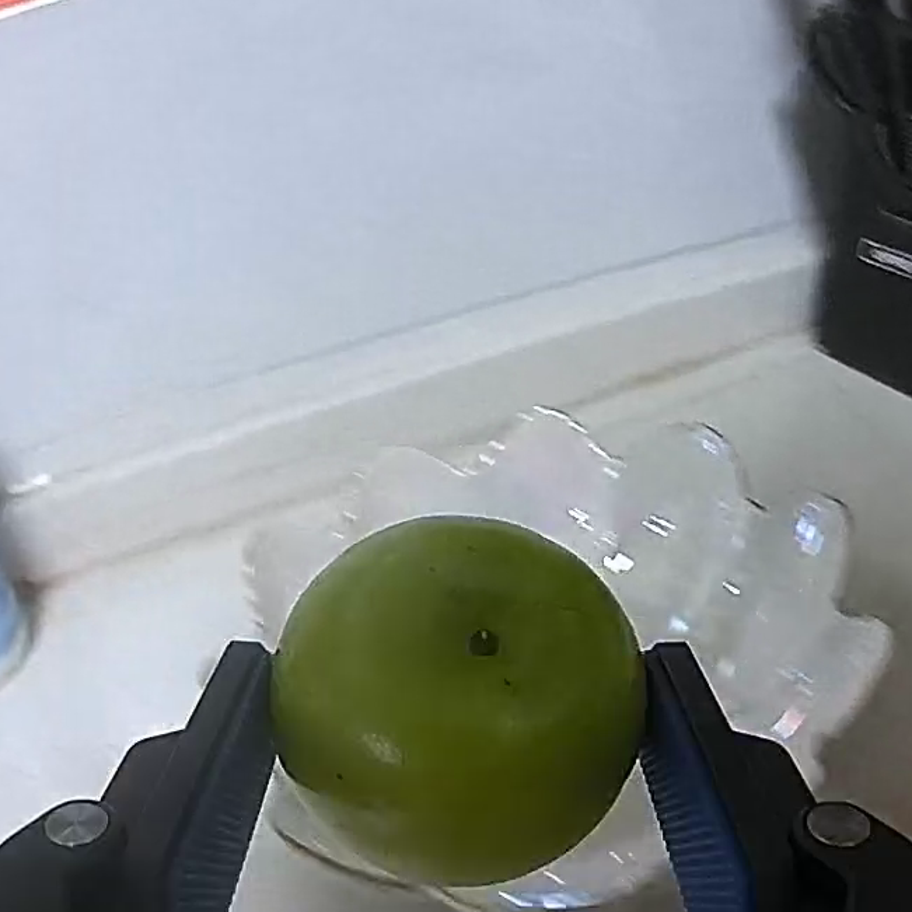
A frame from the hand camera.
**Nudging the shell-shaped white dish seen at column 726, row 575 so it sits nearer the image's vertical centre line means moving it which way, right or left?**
left

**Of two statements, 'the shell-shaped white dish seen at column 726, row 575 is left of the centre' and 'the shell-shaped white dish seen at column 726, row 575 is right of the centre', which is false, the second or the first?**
the first

